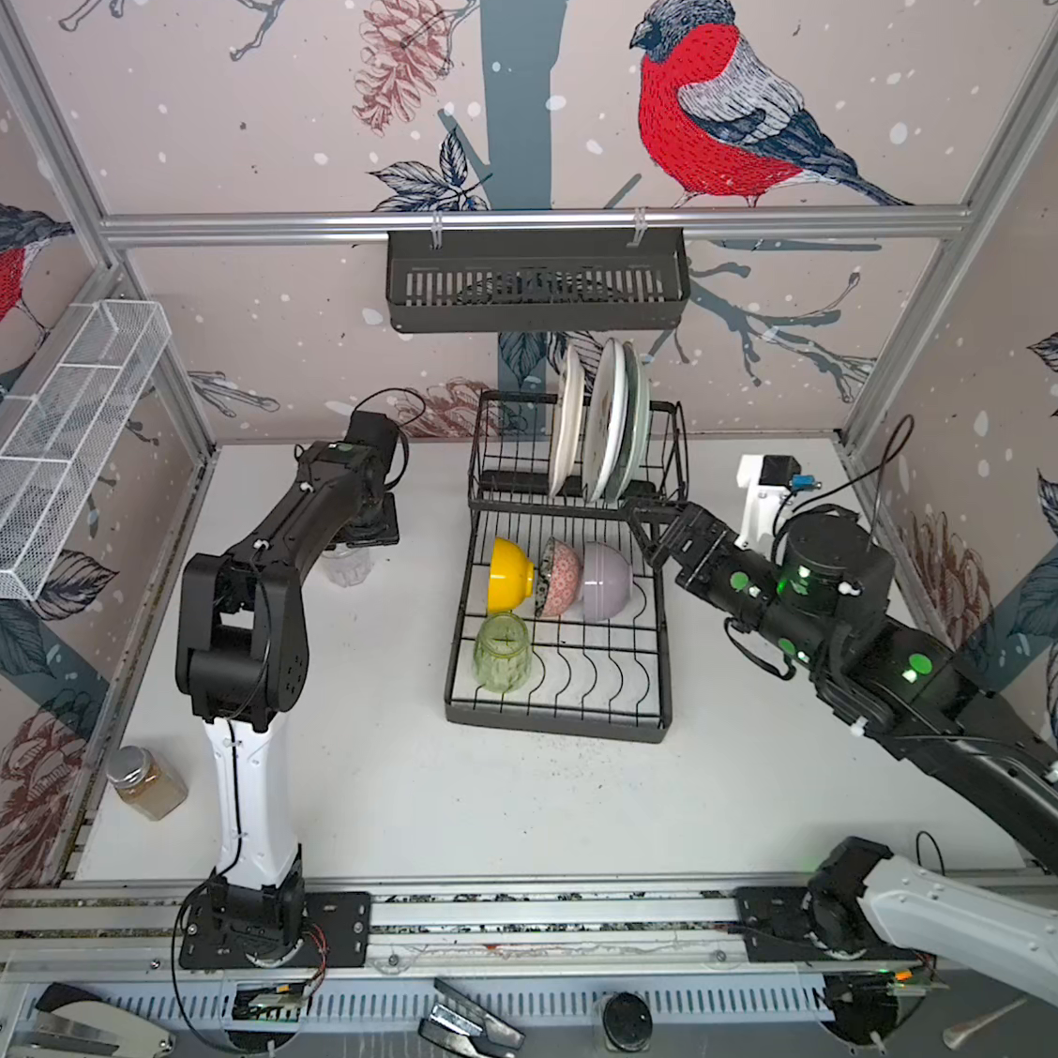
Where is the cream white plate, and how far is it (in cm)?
(567, 420), 75.8 cm
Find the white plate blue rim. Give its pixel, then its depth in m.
(609, 427), 0.746 m
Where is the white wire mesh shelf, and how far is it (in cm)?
(58, 440), 80.8 cm
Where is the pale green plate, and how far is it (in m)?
(638, 390), 0.754 m
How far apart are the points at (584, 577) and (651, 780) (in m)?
0.27
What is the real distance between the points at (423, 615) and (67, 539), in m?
0.47
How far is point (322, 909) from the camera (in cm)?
76.3
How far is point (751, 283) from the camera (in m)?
1.04
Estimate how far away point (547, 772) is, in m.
0.86
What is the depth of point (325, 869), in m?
0.80
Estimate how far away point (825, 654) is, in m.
0.53
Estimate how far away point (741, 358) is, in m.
1.16
